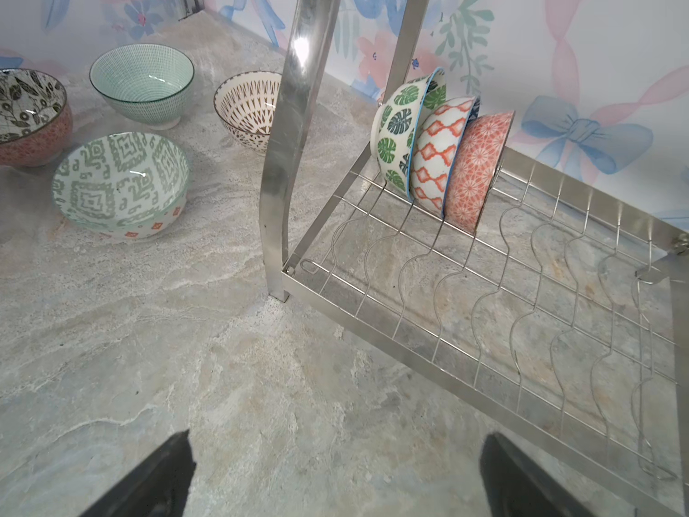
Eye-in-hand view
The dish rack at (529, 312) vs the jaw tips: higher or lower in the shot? Higher
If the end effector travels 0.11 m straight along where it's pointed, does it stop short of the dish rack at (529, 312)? Yes
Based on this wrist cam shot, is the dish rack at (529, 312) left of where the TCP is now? No
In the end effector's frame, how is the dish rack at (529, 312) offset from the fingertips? Right 0.222 m, down 0.105 m, forward 0.226 m
